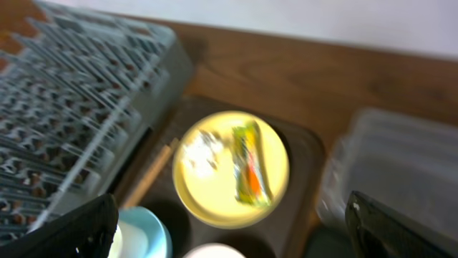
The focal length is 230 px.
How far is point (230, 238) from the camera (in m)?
0.343
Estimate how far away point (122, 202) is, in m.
0.400
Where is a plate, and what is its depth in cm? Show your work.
Location: (205, 193)
Endpoints: (231, 111), (231, 228)
Size in pixels = 228 − 111 = 117 px
True size ≈ 19.0 cm
Distance from the camera = focal length × true size / size in pixels = 230 × 19.0 / 117 = 37.4 cm
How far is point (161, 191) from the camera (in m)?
0.397
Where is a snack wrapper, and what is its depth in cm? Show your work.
Location: (252, 194)
Endpoints: (241, 126), (254, 206)
Size in pixels = √((254 − 241)² + (206 − 126)²) = 81 px
True size ≈ 13.2 cm
Distance from the camera = focal length × true size / size in pixels = 230 × 13.2 / 81 = 37.5 cm
